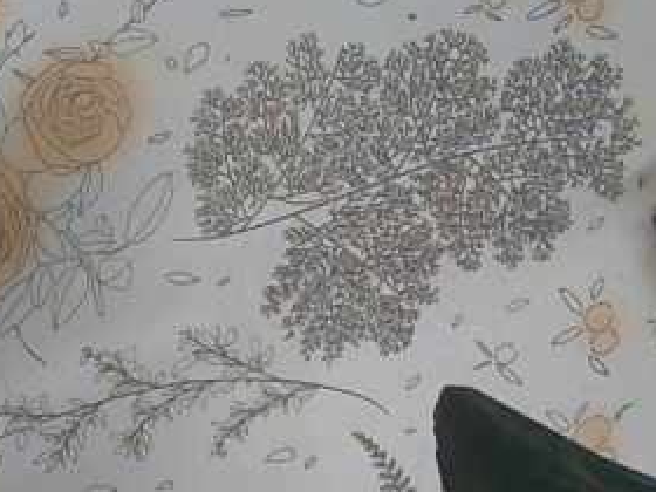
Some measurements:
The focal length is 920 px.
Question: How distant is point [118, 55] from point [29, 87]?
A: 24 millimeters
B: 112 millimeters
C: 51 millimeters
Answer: A

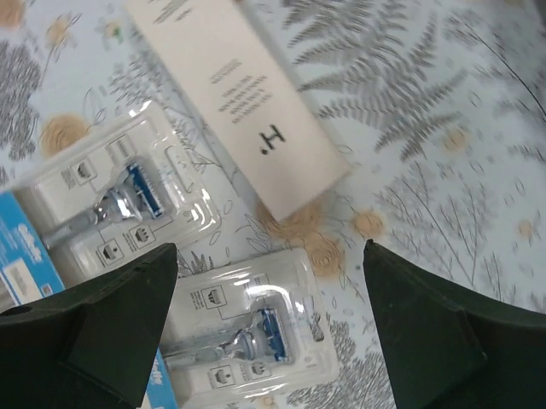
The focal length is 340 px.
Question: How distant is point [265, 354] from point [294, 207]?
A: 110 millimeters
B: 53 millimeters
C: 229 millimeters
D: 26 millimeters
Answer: A

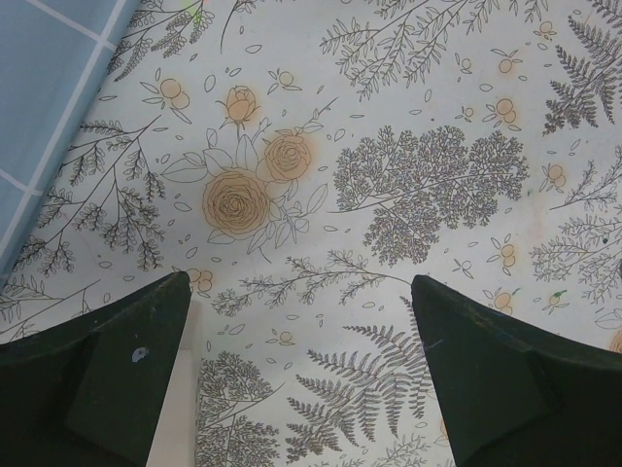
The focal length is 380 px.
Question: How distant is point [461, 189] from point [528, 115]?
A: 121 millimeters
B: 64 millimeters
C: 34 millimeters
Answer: B

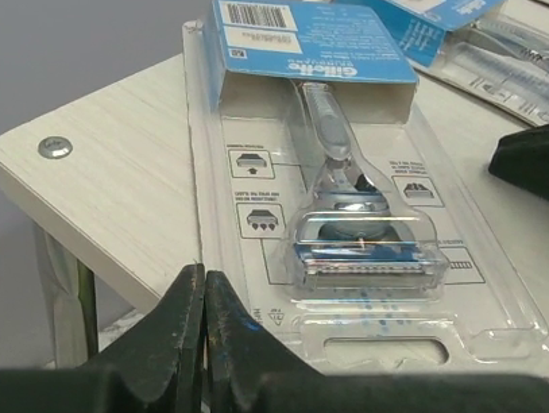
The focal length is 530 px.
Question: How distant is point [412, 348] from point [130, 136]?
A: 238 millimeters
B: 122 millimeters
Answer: B

